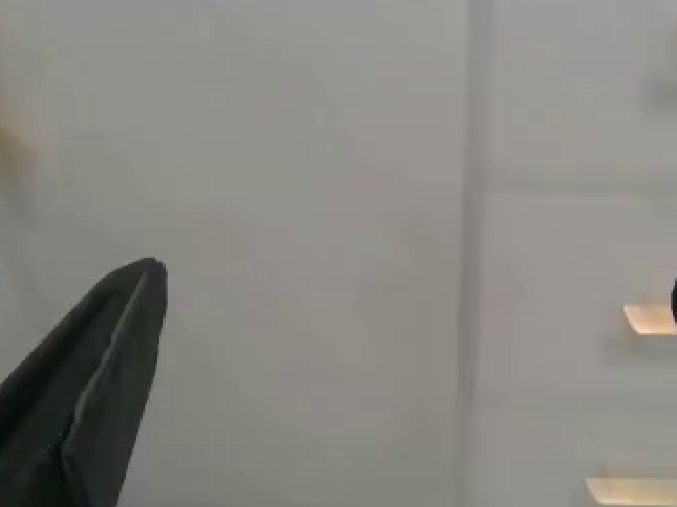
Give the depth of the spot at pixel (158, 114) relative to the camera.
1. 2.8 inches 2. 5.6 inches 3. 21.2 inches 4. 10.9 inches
3.
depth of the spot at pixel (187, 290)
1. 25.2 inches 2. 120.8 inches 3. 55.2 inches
1.
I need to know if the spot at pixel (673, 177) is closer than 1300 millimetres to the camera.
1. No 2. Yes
2.
